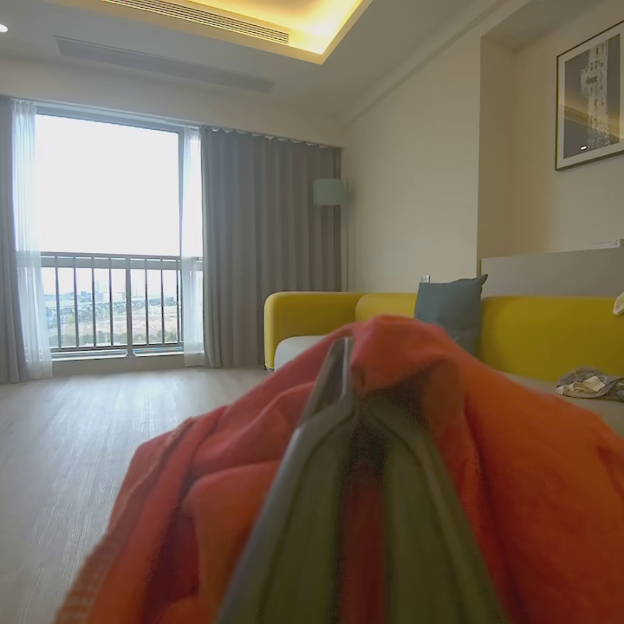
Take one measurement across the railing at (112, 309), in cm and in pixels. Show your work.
Actual size ≈ 79.0 cm
Edge pixels: (110, 254), (115, 354)
Apparent size = √((115 - 110)² + (354 - 254)²) = 100 px
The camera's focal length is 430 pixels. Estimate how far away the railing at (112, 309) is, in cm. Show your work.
Depth = focal length · actual size / apparent size = 430 · 79.0 / 100 = 339.7 cm
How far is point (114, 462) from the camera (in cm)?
165.8
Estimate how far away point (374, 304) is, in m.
2.899
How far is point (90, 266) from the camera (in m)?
3.260
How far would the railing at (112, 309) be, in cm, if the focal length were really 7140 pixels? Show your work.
Depth = focal length · actual size / apparent size = 7140 · 79.0 / 100 = 5640.6 cm
